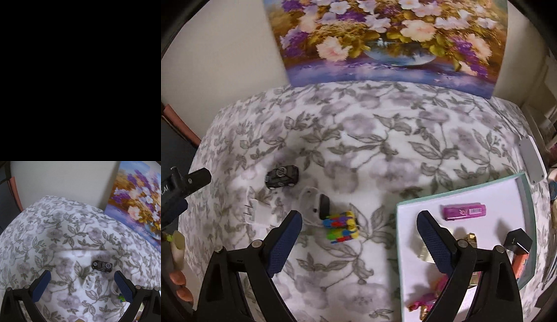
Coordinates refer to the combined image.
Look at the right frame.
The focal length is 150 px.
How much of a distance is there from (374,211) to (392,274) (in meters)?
0.10

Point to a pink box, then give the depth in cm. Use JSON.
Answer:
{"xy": [463, 211], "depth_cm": 17.8}

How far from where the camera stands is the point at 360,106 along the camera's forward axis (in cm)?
29.9

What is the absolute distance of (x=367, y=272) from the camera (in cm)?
17.7

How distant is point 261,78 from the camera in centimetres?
39.0

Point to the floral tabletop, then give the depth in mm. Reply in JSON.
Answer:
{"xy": [383, 138], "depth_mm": 257}

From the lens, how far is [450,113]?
26.5 cm

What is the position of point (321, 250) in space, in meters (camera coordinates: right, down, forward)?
(-0.054, 0.118, 0.197)

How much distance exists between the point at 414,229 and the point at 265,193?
260 mm

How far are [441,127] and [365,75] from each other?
0.22 m

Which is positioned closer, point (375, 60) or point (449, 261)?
point (449, 261)

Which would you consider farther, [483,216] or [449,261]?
[483,216]

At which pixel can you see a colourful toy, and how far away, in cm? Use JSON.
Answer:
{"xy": [341, 226], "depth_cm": 18.2}

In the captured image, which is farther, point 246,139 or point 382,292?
point 246,139

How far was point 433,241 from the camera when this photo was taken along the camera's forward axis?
0.08m

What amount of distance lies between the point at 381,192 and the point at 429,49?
1.082ft

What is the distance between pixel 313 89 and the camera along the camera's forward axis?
35.1 centimetres

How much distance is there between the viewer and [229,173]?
28.3 cm

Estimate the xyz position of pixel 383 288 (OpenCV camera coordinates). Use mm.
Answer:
(35, 165, 164)

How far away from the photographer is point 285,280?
0.584 ft

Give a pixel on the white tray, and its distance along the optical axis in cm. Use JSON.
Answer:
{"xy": [411, 247], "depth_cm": 18.1}
